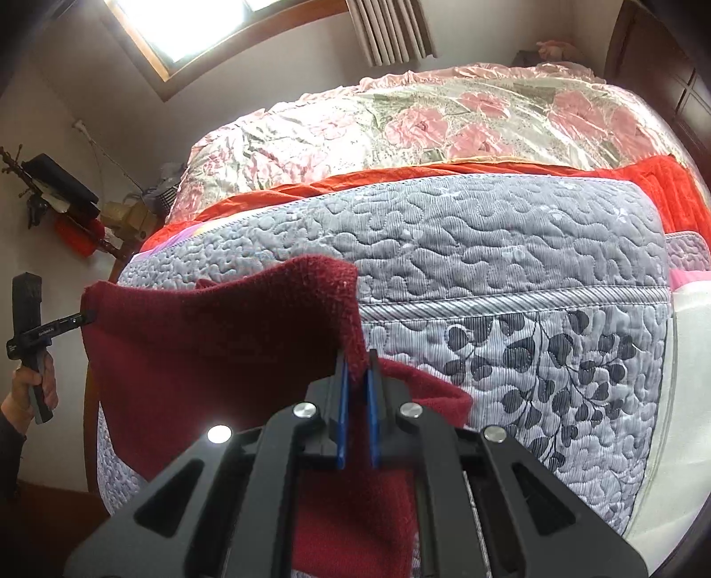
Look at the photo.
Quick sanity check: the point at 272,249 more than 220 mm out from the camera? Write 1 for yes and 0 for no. 1
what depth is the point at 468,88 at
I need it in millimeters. 621 mm or so.
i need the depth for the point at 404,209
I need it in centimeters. I'd say 24 cm.
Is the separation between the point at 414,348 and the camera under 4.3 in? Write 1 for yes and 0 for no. 0
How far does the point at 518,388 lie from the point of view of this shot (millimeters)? Roughly 176 mm from the viewpoint.
